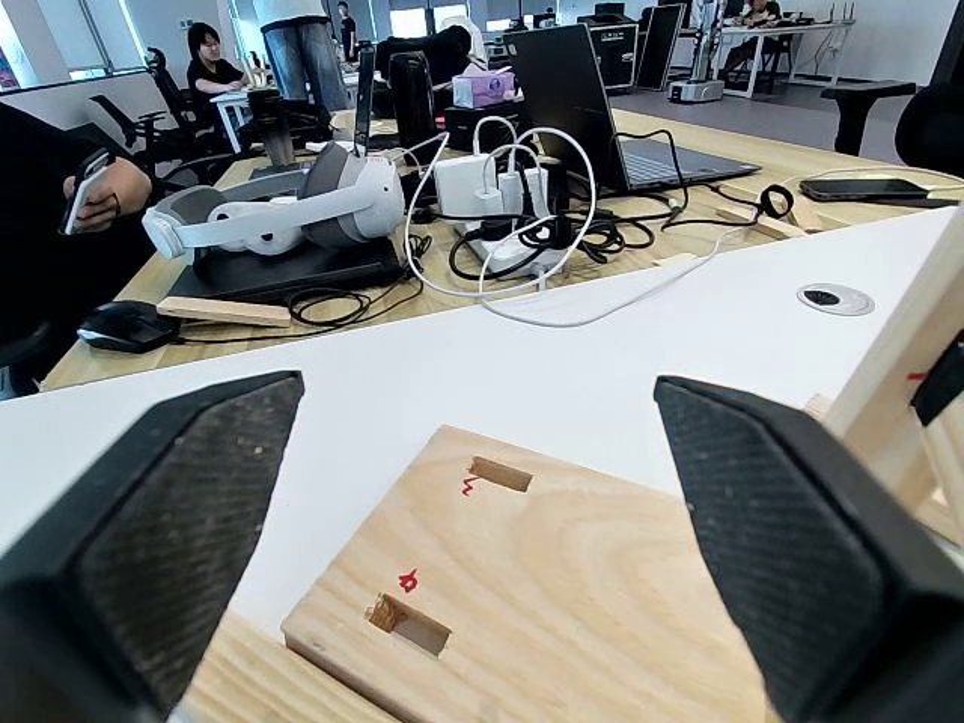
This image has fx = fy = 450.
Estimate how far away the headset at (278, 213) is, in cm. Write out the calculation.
Physical size: about 27.4 cm
Edges: (159, 251), (397, 176)
Size in pixels = sqrt((397 - 159)^2 + (251 - 176)^2) = 250 px
Distance from the camera = focal length * physical size / size in pixels = 450 * 27.4 / 250 = 49.3 cm
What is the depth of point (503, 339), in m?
0.406
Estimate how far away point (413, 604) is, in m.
0.202
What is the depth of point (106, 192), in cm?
79.6
